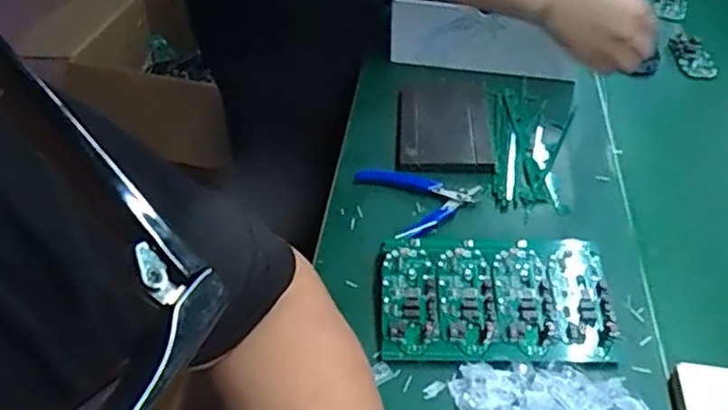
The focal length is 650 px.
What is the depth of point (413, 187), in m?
0.617
